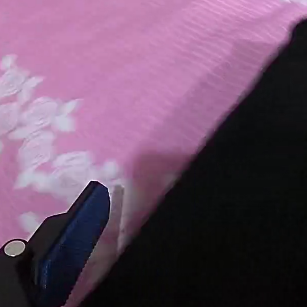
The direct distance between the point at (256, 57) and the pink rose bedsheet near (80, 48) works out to 112 mm.
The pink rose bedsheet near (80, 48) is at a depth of 190 mm.
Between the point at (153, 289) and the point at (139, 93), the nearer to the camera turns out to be the point at (153, 289).
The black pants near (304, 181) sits 113 mm from the camera.
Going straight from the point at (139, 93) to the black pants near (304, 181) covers 98 mm.
